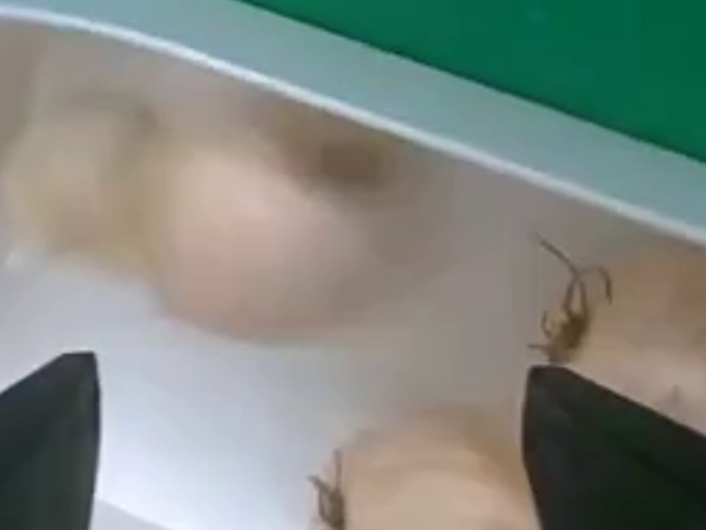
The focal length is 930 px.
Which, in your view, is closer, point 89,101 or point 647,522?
point 647,522

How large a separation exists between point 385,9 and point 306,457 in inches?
3.94

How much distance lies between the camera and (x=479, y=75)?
0.553 feet

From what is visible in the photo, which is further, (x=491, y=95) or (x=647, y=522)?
(x=491, y=95)

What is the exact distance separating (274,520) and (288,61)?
0.411 feet

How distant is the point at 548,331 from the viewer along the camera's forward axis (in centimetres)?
18.5

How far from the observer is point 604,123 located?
16.9cm

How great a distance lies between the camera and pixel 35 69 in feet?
0.549

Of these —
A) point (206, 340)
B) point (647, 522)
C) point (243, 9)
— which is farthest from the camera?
point (206, 340)

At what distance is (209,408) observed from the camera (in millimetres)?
208

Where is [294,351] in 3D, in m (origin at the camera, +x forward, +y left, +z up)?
(0.197, 0.013, -0.018)

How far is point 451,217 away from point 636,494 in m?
0.098

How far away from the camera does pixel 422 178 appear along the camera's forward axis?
0.579 feet

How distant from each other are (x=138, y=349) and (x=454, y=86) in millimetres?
94

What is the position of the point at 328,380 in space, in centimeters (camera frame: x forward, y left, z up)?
(19.9, 0.6, -2.4)

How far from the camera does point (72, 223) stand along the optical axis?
0.581 ft

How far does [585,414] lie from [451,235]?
3.46 inches

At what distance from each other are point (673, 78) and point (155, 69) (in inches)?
3.59

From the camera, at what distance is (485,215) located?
7.00 inches

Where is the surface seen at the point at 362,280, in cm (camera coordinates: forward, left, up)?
(18.7, -0.1, -0.3)

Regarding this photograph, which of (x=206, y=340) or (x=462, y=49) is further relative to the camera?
(x=206, y=340)

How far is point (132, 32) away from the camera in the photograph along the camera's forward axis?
0.112 metres

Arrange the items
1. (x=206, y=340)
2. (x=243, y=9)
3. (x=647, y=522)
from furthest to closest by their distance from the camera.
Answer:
(x=206, y=340) > (x=243, y=9) > (x=647, y=522)
